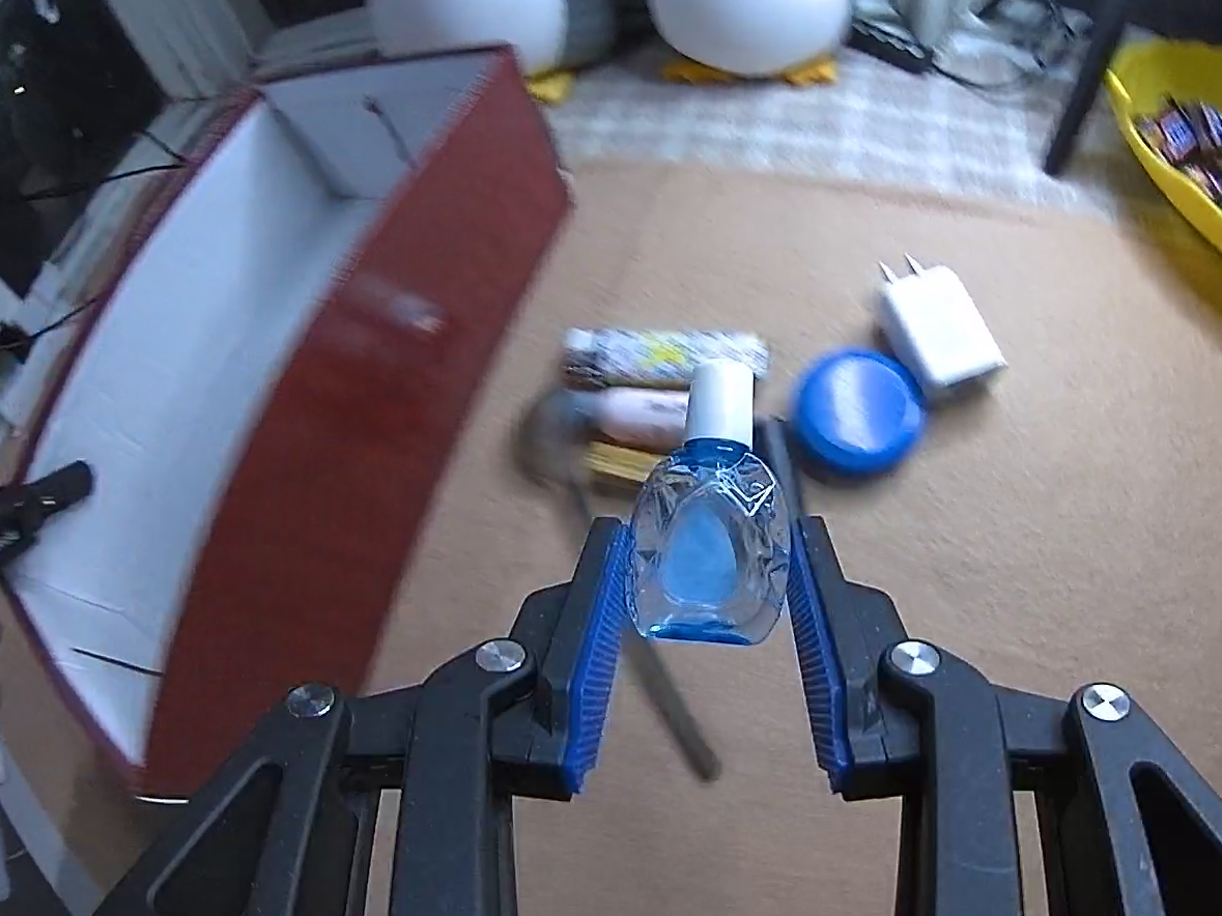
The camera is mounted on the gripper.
Prompt: In a pixel editor, which arrow, left or right, would you hold to drag a marker placed on the white plug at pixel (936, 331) over to the white cap at pixel (722, 387)?
Response: left

Prompt: Suppose the white plug got nudged directly away from the white cap at pixel (722, 387). Would it move to the left or right in the image?
Response: right

Prompt: For a close-range photo scan at the same distance, which of the white cap at pixel (722, 387) or the white plug would take fewer shots to cover completely?
Response: the white cap

Prompt: Want the blue round lid closer to the image centre? Push it from which side, left or right?
Response: right

Prompt: If both were equally far from the lens, would the blue round lid block less of the view behind it than the white cap at pixel (722, 387)?
Response: no

Prompt: If the camera moved only as far as the white cap at pixel (722, 387) is away, would it still fall short of the blue round lid?
Response: yes

